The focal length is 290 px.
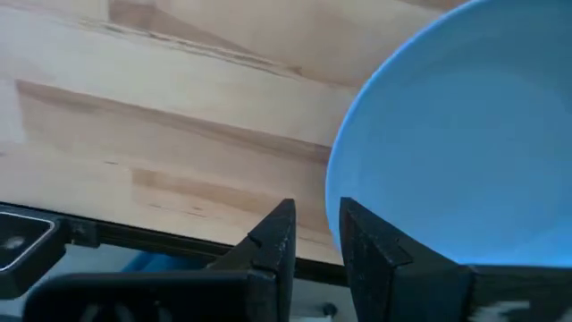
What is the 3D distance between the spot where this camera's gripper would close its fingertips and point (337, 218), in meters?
0.066

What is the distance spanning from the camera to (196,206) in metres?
0.207

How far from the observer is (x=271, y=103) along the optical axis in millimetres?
175

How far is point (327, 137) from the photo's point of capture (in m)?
0.183

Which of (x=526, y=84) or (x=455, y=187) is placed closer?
(x=526, y=84)

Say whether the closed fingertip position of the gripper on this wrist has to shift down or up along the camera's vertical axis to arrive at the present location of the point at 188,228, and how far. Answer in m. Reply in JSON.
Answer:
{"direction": "down", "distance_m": 0.031}

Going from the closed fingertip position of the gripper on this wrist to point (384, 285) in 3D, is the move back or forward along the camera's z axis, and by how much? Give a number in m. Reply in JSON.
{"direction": "back", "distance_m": 0.043}

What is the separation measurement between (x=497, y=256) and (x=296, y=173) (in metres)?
0.154

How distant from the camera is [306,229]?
21.4 cm

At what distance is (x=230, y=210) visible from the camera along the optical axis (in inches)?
8.21

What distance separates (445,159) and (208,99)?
150 millimetres

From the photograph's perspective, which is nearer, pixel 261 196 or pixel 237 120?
pixel 237 120

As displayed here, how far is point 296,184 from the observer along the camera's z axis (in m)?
0.198

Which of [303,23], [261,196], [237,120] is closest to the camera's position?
[303,23]

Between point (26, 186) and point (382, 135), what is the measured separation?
0.246m

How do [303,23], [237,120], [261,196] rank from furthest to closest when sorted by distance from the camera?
[261,196] → [237,120] → [303,23]

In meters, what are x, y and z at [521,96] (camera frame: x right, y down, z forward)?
(0.131, -0.037, 0.163)

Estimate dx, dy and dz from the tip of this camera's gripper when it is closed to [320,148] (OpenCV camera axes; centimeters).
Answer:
(0.8, -2.7, 7.7)

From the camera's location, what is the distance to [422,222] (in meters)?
0.195

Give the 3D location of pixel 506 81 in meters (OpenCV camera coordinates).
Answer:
(0.120, -0.045, 0.160)

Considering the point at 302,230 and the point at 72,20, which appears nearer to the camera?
the point at 72,20

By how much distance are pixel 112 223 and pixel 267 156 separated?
0.132 metres

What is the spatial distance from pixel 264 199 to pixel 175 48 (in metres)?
0.110

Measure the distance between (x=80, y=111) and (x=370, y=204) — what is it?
0.191 meters

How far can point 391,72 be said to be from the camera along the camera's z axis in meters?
0.146

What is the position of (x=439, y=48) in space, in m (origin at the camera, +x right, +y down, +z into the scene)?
(0.075, -0.057, 0.145)

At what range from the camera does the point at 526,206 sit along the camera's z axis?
19.1 centimetres
